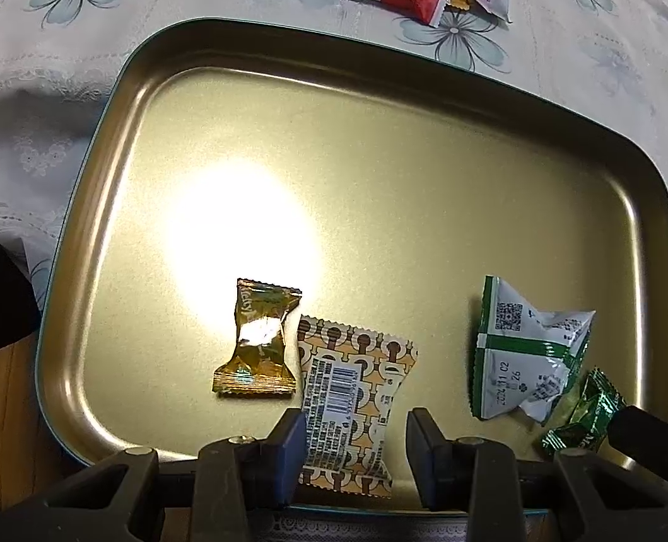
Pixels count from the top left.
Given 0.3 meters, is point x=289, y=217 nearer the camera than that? Yes.
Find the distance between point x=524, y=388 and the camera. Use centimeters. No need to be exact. 20 centimeters.
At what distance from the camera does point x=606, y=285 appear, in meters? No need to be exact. 0.25 meters.
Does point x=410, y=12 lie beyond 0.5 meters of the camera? No.
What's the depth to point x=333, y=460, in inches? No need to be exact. 7 inches.
